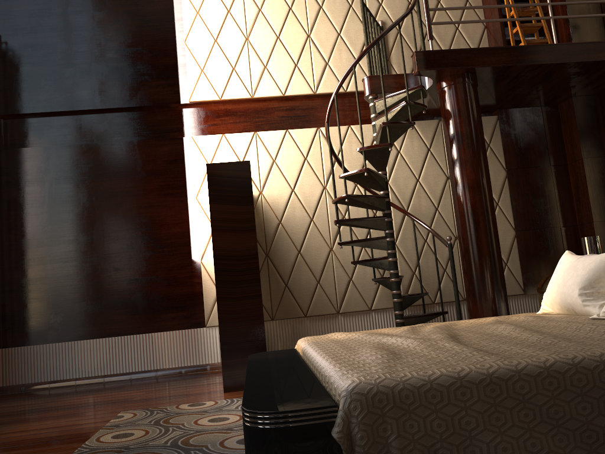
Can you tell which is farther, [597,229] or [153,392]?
[597,229]

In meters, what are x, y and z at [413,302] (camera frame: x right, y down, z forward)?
(0.94, 0.64, 4.42)

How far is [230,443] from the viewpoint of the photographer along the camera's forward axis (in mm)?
2199

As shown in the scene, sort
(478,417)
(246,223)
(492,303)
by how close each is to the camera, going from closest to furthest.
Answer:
1. (478,417)
2. (246,223)
3. (492,303)

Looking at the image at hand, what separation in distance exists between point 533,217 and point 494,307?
153cm

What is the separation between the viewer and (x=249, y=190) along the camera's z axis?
3640 millimetres

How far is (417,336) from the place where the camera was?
81.4 inches

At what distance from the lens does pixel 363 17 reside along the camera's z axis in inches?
181

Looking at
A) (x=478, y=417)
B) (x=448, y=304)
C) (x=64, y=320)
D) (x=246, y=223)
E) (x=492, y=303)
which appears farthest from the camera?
(x=448, y=304)

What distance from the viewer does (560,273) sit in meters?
2.38

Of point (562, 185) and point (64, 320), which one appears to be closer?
point (64, 320)

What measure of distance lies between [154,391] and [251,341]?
0.89 meters

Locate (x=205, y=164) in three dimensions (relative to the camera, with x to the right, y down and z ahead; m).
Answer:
(-0.90, -0.58, 4.87)

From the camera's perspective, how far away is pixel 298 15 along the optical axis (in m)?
5.14

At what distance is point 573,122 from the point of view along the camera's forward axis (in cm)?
502

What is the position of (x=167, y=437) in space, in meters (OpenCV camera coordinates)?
(-0.62, 0.97, 2.41)

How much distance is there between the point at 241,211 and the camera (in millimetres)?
3615

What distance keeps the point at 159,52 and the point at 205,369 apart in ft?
9.79

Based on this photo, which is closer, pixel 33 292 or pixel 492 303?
pixel 492 303

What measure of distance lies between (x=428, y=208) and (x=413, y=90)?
47.9 inches

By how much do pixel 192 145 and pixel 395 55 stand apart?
7.14ft

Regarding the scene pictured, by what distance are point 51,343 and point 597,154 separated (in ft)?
17.3

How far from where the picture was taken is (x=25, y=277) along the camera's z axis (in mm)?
4627
